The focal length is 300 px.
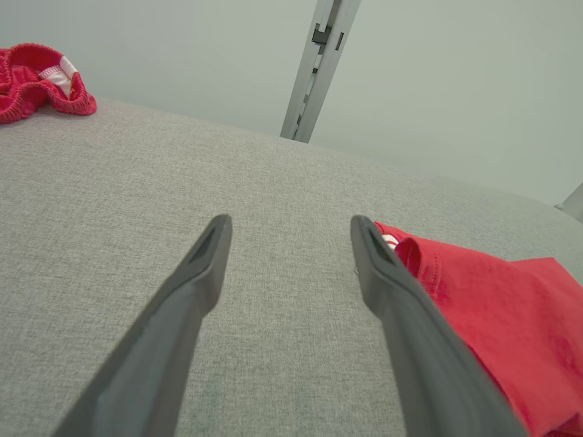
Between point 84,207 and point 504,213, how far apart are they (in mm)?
510

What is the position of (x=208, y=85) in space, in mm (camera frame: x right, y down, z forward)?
(-180, -291, 627)

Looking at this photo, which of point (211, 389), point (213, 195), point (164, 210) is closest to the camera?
point (211, 389)

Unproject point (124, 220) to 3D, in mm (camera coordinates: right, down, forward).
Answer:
(-123, 1, 212)

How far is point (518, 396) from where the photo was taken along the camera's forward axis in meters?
0.160

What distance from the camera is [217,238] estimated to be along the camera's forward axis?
0.298 ft

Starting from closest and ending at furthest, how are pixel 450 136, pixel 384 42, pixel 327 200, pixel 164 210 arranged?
pixel 164 210, pixel 327 200, pixel 384 42, pixel 450 136

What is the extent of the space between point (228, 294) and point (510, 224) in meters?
0.399

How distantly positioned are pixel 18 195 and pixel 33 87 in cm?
14.6

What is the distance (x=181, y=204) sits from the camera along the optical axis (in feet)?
0.789

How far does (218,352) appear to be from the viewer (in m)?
0.165

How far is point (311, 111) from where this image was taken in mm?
701

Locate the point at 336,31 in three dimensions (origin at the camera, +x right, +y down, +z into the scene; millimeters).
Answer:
(94, -390, 598)

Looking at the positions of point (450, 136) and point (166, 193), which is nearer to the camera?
point (166, 193)

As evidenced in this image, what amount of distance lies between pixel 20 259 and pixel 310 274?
187 mm

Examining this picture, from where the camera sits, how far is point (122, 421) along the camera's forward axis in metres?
0.052

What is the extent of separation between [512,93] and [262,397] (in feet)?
2.996

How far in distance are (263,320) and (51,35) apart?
69.9cm

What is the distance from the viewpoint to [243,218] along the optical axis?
0.817 feet

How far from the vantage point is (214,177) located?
0.926 feet

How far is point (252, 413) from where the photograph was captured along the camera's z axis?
15.0 cm

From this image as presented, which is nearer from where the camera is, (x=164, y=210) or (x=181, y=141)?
(x=164, y=210)

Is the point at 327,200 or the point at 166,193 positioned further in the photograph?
the point at 327,200
